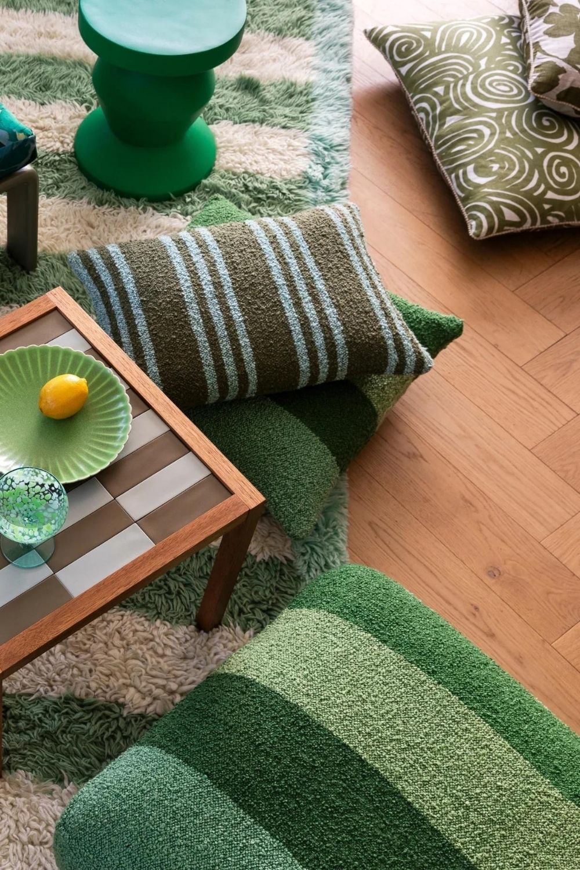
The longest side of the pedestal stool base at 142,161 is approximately 0.29 metres.
